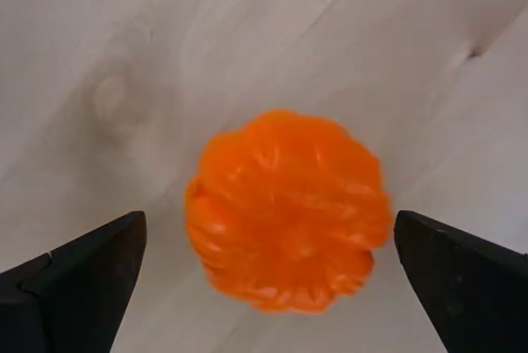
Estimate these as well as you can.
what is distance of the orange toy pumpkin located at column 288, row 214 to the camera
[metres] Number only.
0.079
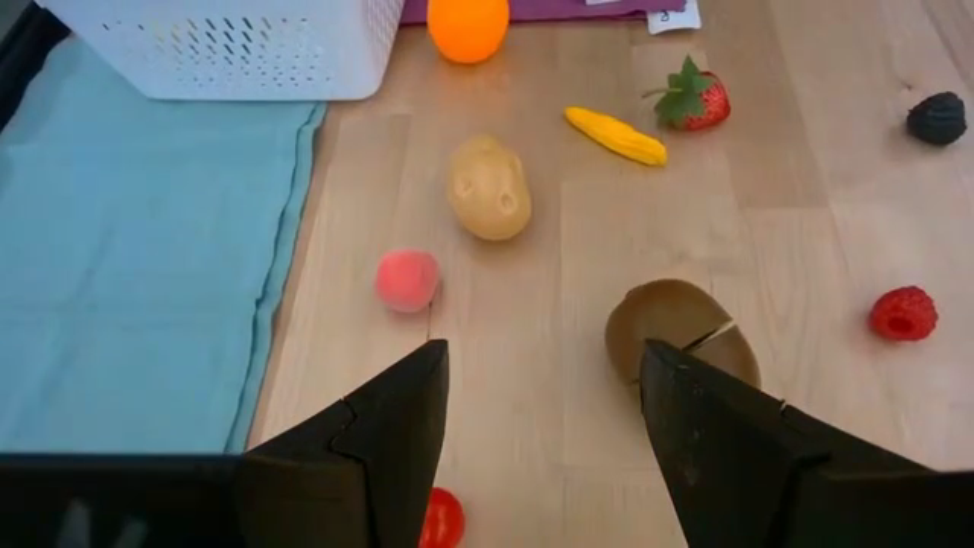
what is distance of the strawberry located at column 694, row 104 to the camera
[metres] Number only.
0.265
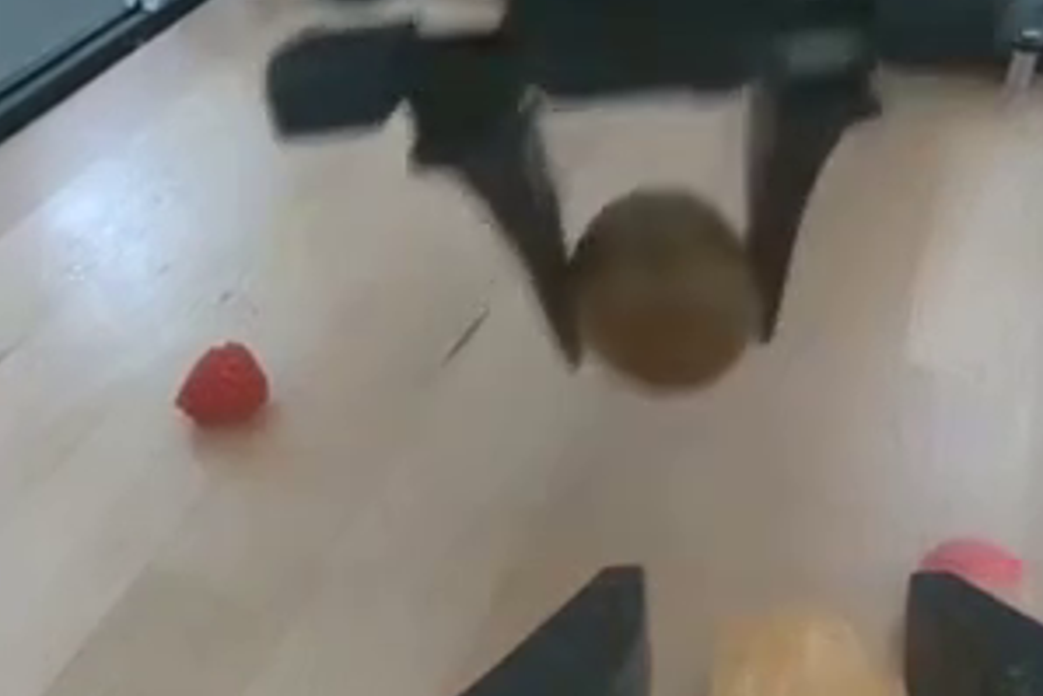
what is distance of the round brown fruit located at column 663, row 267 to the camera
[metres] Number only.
0.299
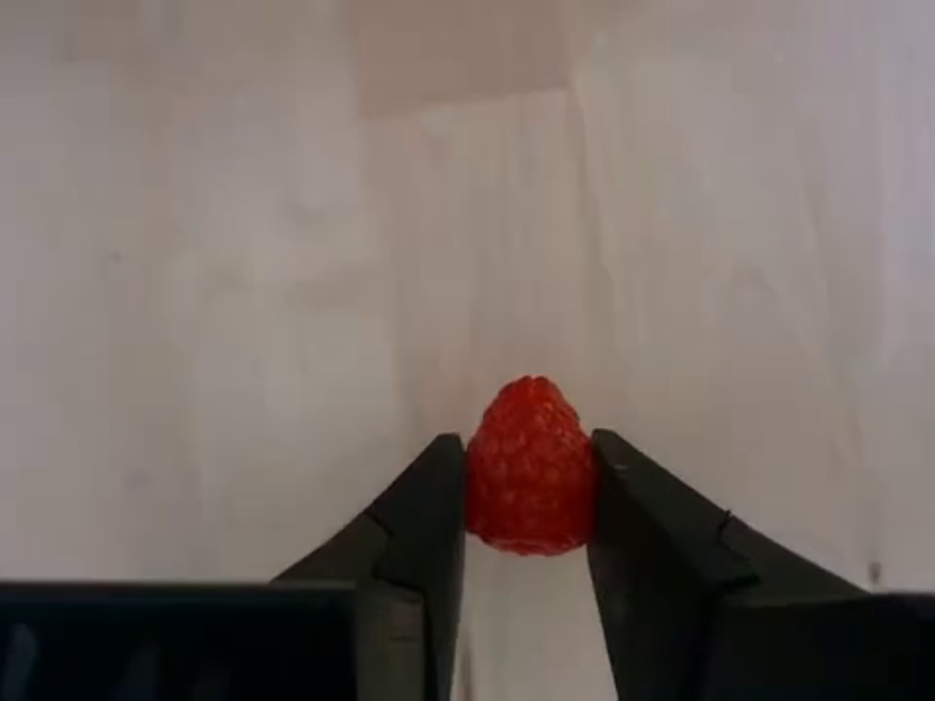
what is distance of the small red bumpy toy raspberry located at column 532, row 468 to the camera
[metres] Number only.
0.092
